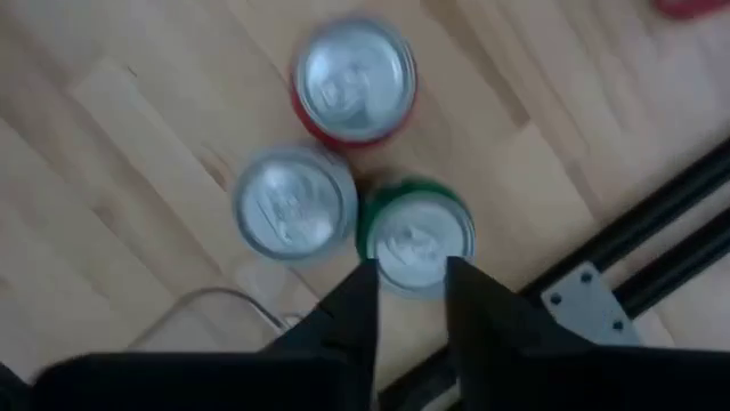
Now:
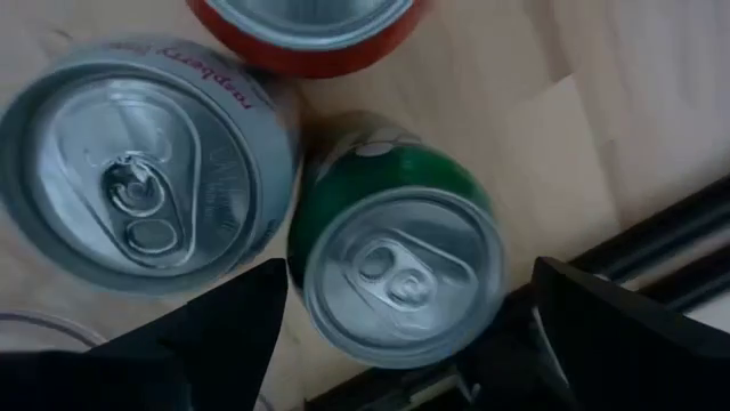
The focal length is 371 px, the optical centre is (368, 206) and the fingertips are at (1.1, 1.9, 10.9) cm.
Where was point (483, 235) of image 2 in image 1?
[460, 220]
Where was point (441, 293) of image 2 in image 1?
[440, 249]
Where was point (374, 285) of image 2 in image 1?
[404, 250]
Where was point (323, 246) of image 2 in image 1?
[374, 233]
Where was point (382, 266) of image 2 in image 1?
[407, 239]
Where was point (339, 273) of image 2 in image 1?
[385, 246]
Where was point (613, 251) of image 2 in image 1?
[596, 242]
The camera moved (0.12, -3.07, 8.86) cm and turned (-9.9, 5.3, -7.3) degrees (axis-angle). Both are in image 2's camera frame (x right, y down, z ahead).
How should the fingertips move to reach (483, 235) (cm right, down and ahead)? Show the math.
In image 1: (460, 220)
Lens distortion: small
With the camera's turn undone = (460, 220) rotated by (9.9, -5.3, 7.3) degrees = (426, 165)
Parallax in y = 165 − 235 = -70 px
Pixels from centre = 165 − 206 = -41 px
Depth = (focal length × move down − pixels from centre × move ahead) ÷ parallax = (371 × (-3.07) − (-41) × 8.86) ÷ (-70) = (-1138.97 − (-363.26)) ÷ (-70) = -775.71 ÷ (-70) = 11.1 cm
Right of the camera = (x − centre x) × depth ÷ focal length = (483 − 368) × 11.1 ÷ 371 = 3.4 cm
Down from the camera = (y − centre y) × depth ÷ focal length = (235 − 206) × 11.1 ÷ 371 = 0.9 cm
From the fingertips = (right, down, depth) − fingertips = (3.4, 0.9, 11.1) − (1.1, 1.9, 10.9) = (2.3, -1.0, 0.2) cm
Between the fingers? maybe
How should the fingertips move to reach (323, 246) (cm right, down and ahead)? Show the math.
In image 1: (374, 233)
Lens distortion: small
With the camera's turn undone = (374, 233) rotated by (9.9, -5.3, 7.3) degrees = (340, 167)
Parallax in y = 167 − 246 = -79 px
Pixels from centre = 167 − 206 = -39 px
Depth = (focal length × move down − pixels from centre × move ahead) ÷ parallax = (371 × (-3.07) − (-39) × 8.86) ÷ (-79) = (-1138.97 − (-345.54)) ÷ (-79) = -793.43 ÷ (-79) = 10.0 cm
Right of the camera = (x − centre x) × depth ÷ focal length = (323 − 368) × 10.0 ÷ 371 = -1.2 cm
Down from the camera = (y − centre y) × depth ÷ focal length = (246 − 206) × 10.0 ÷ 371 = 1.1 cm
From the fingertips = (right, down, depth) − fingertips = (-1.2, 1.1, 10.0) − (1.1, 1.9, 10.9) = (-2.3, -0.8, -0.9) cm
Between the fingers? maybe
